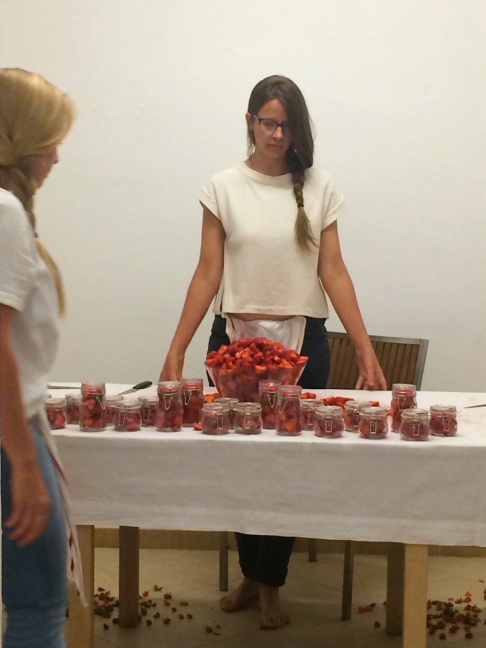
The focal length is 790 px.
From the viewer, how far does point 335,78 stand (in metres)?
2.32

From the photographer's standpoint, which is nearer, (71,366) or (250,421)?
(250,421)

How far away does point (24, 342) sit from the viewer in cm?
101

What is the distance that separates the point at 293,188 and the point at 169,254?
661 millimetres

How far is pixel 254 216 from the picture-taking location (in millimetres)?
1807

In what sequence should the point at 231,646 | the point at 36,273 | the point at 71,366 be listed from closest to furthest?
the point at 36,273
the point at 231,646
the point at 71,366

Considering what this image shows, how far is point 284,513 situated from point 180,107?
4.45ft

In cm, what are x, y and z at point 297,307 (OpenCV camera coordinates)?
(13, -4, 183)

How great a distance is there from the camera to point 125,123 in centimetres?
228

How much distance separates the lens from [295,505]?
137 cm

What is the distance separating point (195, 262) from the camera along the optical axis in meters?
2.39

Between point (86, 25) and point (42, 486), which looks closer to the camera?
point (42, 486)

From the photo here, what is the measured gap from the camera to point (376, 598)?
7.16ft

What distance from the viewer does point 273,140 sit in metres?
1.79

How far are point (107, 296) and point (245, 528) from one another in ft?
3.64

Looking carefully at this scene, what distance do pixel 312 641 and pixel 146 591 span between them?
1.65 feet

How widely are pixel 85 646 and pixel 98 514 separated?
0.78 ft

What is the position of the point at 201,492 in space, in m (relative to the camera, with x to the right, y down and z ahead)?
(-0.07, 0.29, 1.38)

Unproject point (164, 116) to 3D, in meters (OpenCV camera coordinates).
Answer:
(-0.23, -0.61, 2.30)

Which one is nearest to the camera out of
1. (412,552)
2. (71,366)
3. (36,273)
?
(36,273)

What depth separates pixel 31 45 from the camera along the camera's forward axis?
6.80 ft

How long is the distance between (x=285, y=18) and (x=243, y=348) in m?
1.19
